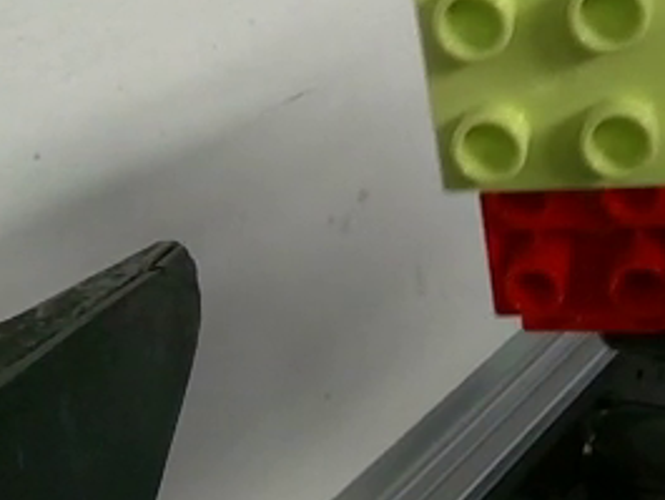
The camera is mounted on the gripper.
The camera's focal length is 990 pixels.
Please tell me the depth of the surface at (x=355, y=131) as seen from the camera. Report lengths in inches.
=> It's 16.0 inches away.
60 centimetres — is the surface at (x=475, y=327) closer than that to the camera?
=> Yep
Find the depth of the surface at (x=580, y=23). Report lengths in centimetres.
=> It's about 10.9 centimetres away.
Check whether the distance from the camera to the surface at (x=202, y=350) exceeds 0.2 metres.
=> Yep
